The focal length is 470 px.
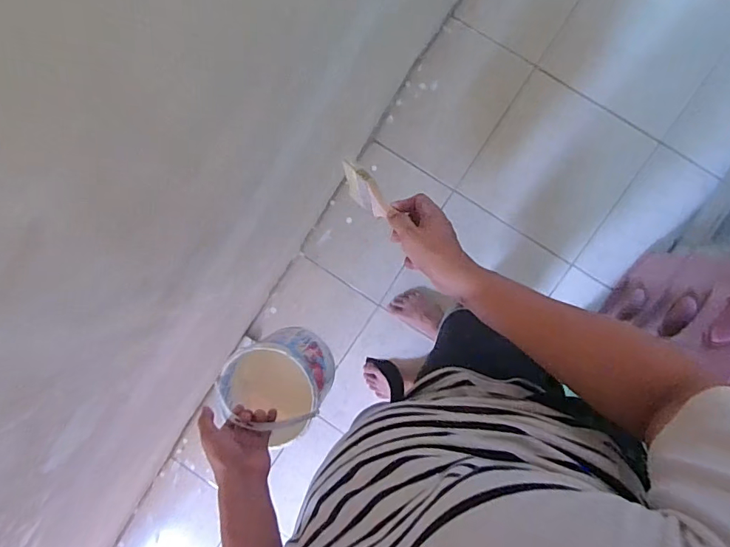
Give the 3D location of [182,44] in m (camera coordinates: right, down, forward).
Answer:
(-0.170, -0.212, 0.436)

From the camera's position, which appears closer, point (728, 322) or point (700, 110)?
point (728, 322)

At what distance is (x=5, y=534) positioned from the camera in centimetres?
67.8

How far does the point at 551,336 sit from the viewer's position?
46.5cm

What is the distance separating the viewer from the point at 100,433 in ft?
2.60

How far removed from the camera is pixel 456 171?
4.408ft

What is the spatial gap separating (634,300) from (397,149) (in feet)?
2.42

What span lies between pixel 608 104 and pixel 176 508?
1937 millimetres

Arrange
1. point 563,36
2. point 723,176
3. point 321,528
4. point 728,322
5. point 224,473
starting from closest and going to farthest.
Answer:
point 321,528 → point 224,473 → point 728,322 → point 723,176 → point 563,36

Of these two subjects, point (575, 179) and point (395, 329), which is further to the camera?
point (395, 329)

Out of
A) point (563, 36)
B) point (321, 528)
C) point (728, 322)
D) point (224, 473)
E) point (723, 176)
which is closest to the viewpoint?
point (321, 528)

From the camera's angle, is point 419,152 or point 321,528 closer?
point 321,528

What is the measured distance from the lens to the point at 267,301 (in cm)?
142.8

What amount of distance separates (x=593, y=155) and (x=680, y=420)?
1.14 meters

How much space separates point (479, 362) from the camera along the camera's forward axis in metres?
0.86

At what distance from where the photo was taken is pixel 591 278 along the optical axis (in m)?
1.31

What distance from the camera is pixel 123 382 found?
742 mm

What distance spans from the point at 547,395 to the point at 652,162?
1018 millimetres

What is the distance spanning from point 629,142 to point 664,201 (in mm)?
179

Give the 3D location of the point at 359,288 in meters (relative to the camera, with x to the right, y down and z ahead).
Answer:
(-0.018, 0.047, 1.414)

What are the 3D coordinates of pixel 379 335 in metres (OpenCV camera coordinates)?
(0.043, 0.195, 1.442)

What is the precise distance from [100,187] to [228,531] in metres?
0.41

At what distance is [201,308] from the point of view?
0.87 meters
